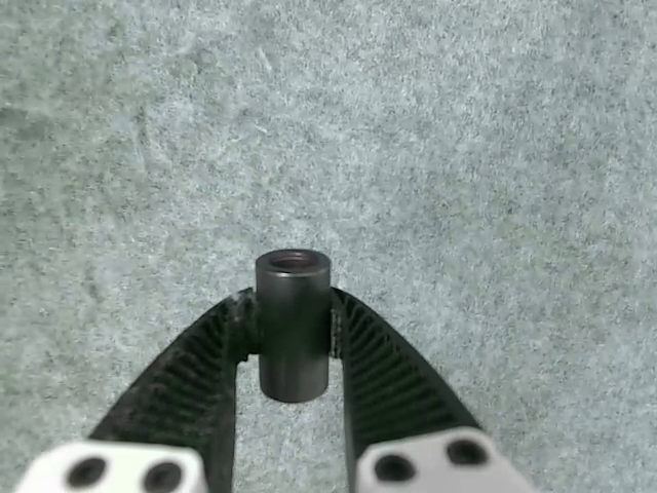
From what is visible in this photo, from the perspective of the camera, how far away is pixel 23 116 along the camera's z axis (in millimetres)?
187

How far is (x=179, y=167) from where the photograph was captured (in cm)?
19.9

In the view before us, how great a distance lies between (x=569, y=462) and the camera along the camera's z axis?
25.2 centimetres

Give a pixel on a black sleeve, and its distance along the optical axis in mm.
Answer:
(293, 327), 124 mm

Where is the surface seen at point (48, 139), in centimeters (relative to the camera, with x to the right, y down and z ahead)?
(-11.1, -4.1, 18.9)

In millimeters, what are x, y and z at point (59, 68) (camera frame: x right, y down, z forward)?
(-105, -68, 186)

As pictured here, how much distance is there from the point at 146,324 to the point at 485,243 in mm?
161

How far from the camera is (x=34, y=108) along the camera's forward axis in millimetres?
187

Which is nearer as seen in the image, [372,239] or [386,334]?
[386,334]

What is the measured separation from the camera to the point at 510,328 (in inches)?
9.23

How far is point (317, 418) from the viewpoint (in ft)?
0.746

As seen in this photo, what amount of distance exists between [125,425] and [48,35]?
6.64 inches

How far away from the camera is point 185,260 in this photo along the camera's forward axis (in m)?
0.205

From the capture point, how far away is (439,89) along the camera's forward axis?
20.9 centimetres

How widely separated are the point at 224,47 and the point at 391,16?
0.238ft

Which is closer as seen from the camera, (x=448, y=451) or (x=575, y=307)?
(x=448, y=451)

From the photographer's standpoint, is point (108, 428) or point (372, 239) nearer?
point (108, 428)

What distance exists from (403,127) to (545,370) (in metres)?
0.145
